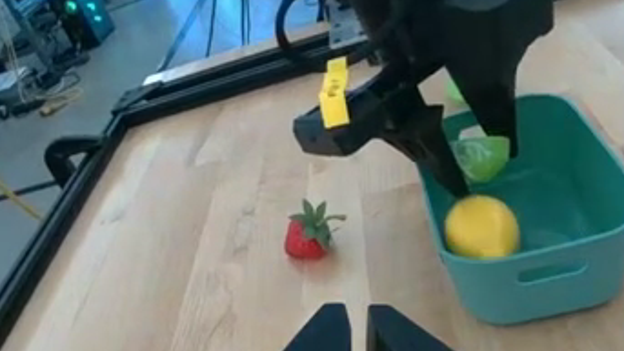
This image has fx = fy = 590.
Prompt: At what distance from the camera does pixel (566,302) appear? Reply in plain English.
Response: Pixel (566,302) sits 30.0 centimetres from the camera.

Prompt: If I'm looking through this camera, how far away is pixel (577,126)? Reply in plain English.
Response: Measured from the camera, pixel (577,126) is 36.3 centimetres away.

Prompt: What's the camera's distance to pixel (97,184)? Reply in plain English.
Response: Looking through the camera, pixel (97,184) is about 65.3 centimetres away.

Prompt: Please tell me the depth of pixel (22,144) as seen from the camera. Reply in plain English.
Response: In camera coordinates, pixel (22,144) has a depth of 334.9 centimetres.

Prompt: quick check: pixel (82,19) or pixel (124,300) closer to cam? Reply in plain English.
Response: Comparing pixel (82,19) and pixel (124,300), the smaller distance from the camera belongs to pixel (124,300).

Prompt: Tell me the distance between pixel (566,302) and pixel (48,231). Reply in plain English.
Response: The straight-line distance between pixel (566,302) and pixel (48,231) is 47.2 centimetres.

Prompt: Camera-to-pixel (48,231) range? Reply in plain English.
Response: The camera sees pixel (48,231) at a depth of 56.7 centimetres.

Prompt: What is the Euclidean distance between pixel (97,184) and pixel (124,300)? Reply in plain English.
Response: The estimated distance from pixel (124,300) to pixel (97,184) is 23.6 centimetres.

